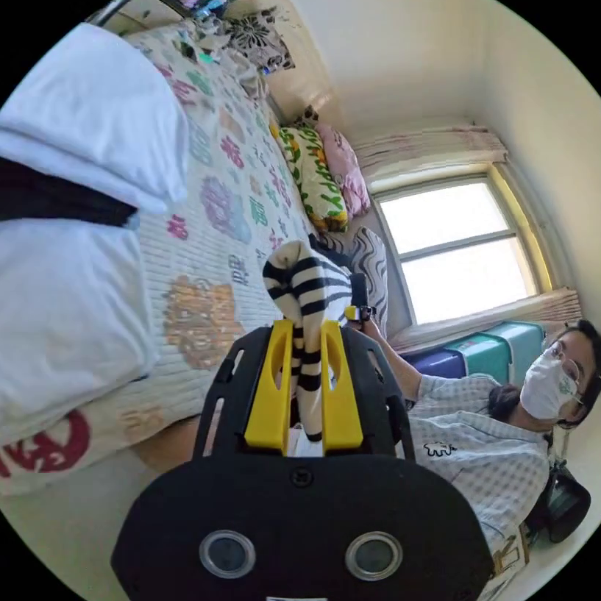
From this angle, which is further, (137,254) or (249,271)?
(249,271)

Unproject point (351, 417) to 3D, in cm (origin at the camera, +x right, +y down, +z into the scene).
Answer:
(1.8, 4.1, 6.4)

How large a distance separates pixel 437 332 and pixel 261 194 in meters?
1.629

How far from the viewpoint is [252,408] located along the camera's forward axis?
6.9 centimetres

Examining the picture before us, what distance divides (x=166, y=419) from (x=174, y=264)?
0.257 metres

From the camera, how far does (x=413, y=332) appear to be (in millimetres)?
1597

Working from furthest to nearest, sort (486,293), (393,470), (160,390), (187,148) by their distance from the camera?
(486,293), (187,148), (160,390), (393,470)

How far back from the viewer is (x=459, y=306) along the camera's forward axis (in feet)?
5.802

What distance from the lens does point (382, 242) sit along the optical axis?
5.824 ft

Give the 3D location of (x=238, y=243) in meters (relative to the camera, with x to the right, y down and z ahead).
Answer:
(-0.169, -0.155, 0.541)

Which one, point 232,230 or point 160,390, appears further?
point 232,230

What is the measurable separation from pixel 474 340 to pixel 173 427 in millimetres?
1796

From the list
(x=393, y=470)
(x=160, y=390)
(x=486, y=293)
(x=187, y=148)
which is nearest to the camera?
(x=393, y=470)

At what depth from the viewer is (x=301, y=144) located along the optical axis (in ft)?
4.861

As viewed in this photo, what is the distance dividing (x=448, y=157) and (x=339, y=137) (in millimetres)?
1332

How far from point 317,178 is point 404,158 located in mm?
1278

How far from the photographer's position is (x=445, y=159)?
1.717 m

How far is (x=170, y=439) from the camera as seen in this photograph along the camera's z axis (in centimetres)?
21.0

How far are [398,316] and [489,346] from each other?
88.0 cm

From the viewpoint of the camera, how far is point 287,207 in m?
1.053

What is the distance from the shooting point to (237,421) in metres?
0.063

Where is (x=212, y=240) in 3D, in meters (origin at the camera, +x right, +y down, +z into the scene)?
(-0.203, -0.140, 0.443)
